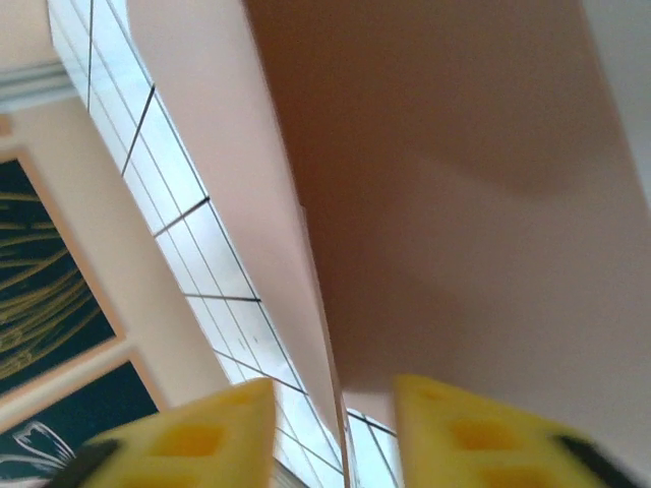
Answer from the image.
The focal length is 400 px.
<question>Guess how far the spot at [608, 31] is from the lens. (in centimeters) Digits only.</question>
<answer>9.0</answer>
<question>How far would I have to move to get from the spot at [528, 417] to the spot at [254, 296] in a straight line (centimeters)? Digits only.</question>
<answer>31.3</answer>
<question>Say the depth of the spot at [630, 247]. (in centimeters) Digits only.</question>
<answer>10.4</answer>
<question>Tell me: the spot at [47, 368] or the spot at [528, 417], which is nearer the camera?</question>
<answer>spot at [528, 417]</answer>
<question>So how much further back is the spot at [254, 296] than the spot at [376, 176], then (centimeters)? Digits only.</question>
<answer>21.1</answer>
